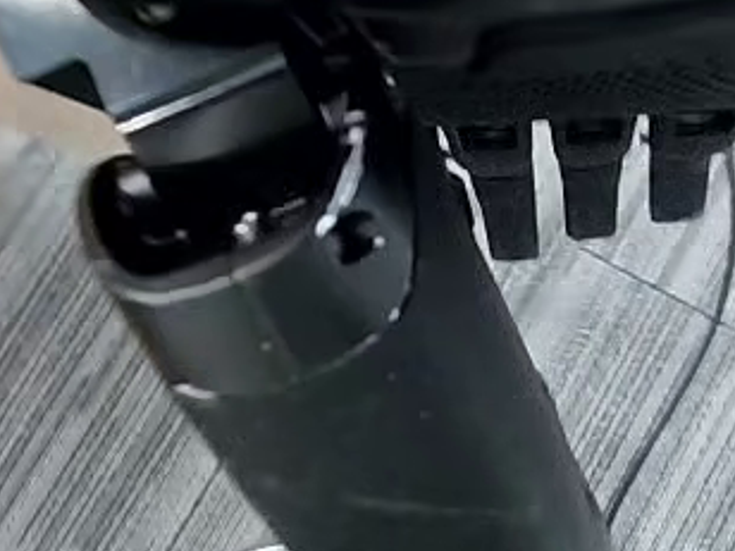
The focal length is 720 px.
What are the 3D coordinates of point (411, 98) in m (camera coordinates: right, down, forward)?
(0.005, -0.018, 0.075)

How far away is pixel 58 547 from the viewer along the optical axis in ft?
1.996

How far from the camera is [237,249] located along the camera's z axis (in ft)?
0.238

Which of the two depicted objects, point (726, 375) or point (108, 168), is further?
point (726, 375)

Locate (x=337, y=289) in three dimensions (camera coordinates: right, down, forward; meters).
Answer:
(-0.003, 0.001, 0.073)

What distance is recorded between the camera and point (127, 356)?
2.052 ft

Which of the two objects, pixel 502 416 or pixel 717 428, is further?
pixel 717 428

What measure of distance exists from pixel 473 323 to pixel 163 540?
571 mm

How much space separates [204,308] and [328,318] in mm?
12

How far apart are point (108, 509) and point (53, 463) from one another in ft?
0.188

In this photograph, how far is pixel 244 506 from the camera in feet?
1.916

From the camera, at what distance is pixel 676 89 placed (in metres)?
0.069

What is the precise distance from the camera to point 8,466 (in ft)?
2.062

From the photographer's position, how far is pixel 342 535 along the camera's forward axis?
0.311 ft

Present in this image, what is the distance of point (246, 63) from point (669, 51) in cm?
3.7

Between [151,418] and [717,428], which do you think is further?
[151,418]

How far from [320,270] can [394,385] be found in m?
0.017

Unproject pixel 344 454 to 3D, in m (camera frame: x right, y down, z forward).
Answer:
(-0.002, 0.021, 0.086)

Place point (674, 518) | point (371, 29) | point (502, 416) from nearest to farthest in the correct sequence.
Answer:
point (371, 29) → point (502, 416) → point (674, 518)

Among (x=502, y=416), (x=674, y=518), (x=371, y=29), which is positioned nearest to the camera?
(x=371, y=29)

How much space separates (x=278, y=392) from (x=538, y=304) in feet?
1.666

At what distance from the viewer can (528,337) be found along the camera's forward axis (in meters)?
0.564

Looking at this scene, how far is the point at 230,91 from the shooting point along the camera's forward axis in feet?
0.224
